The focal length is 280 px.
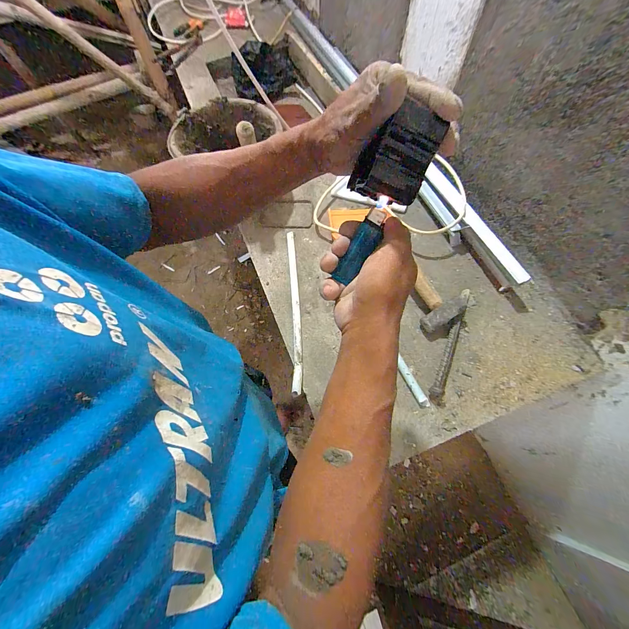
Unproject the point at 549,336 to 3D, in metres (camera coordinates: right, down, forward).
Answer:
(0.489, 0.047, 0.582)

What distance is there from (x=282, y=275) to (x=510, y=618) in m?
1.170

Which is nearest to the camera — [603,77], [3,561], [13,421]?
[3,561]

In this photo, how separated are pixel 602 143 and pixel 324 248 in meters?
0.511

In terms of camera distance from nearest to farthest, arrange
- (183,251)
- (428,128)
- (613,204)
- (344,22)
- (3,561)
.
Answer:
(3,561), (428,128), (613,204), (344,22), (183,251)

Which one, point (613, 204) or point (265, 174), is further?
point (613, 204)

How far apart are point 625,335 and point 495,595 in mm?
863

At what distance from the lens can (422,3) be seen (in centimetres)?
62.5

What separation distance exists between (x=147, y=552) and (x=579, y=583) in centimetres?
121.7

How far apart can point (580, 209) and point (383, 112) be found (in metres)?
0.511

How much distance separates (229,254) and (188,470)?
4.710 feet

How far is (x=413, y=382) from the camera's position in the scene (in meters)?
0.545

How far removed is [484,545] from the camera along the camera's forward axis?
2.946 ft

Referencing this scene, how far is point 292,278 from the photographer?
657mm

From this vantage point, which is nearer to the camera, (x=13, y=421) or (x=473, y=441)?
(x=13, y=421)

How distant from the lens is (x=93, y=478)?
0.139 metres

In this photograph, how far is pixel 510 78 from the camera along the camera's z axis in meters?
0.519

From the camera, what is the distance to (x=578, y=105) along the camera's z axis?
444 mm

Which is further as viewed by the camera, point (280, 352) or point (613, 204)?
point (280, 352)

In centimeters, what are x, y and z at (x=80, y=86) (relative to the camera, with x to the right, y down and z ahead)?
(-99.5, -96.9, 118.7)

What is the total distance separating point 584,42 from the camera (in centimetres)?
41.0

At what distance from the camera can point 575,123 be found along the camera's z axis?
1.499 ft

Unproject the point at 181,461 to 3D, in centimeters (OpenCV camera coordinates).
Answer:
(-9.1, 10.1, 19.1)
